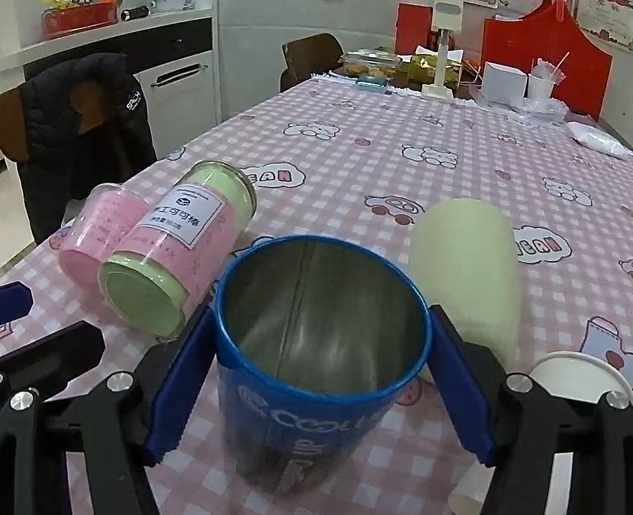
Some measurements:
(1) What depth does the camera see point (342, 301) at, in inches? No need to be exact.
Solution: Point (342, 301) sits about 5 inches away.
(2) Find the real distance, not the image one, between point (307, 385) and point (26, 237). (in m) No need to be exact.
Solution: About 1.83 meters apart.
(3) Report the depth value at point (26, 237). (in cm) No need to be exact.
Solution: About 135 centimeters.
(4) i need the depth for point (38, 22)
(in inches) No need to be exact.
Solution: That's 31 inches.
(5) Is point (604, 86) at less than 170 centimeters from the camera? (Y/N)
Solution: Y
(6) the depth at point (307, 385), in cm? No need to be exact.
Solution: 14 centimeters, roughly.
